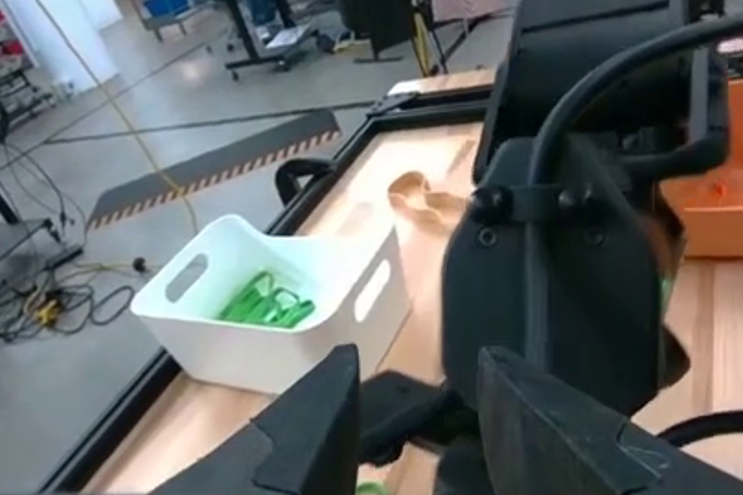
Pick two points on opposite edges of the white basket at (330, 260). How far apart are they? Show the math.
Physical size ~ 21.9 cm
Edge pixels: (135, 298), (407, 312)
Size in pixels = sqrt((407 - 135)**2 + (312 - 298)**2) = 272 px
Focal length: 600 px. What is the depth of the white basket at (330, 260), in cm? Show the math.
Depth = focal length * physical size / size in pixels = 600 * 21.9 / 272 = 48.3 cm
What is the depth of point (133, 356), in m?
2.123
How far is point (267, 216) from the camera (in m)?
2.668
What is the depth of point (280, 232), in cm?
64.7
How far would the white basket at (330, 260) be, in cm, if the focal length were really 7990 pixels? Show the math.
Depth = focal length * physical size / size in pixels = 7990 * 21.9 / 272 = 643.3 cm
